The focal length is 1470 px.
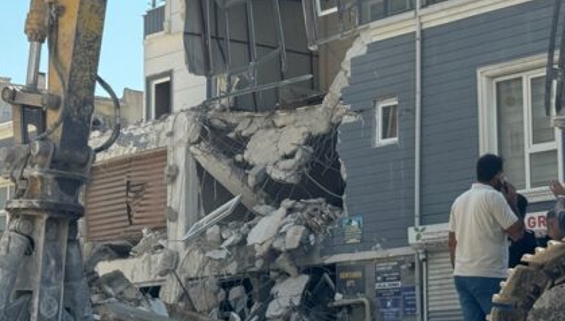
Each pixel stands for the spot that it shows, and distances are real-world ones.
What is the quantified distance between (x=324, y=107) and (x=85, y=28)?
10.5m

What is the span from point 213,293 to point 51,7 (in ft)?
37.3

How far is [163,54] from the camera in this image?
103ft

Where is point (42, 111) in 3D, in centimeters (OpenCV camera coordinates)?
(-236, -48, 1442)

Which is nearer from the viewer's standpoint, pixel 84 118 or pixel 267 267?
pixel 84 118

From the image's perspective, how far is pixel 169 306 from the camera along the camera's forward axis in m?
19.4

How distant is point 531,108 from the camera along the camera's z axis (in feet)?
68.4

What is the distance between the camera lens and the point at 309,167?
981 inches

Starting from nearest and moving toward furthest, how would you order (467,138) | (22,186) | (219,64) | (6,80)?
(22,186) → (467,138) → (219,64) → (6,80)

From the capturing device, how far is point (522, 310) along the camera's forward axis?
24.3 ft

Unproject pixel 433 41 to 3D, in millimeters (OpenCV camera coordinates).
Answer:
(2317, -1831, 22458)

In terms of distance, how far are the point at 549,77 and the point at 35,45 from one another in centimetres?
774

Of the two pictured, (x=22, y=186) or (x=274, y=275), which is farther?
(x=274, y=275)

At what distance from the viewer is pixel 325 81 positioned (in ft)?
90.6

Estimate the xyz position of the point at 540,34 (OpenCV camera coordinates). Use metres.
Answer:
(3.63, -1.78, 20.65)

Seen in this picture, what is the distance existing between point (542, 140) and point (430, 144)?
2.07m

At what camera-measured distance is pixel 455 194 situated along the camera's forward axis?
21.7 meters

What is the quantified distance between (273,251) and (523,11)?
5.99 meters

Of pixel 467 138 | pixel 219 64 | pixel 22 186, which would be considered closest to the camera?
pixel 22 186

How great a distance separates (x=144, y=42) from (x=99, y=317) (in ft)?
52.3

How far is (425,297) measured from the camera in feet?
72.2

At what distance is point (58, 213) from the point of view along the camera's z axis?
13757 millimetres

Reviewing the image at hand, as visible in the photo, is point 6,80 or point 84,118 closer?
point 84,118
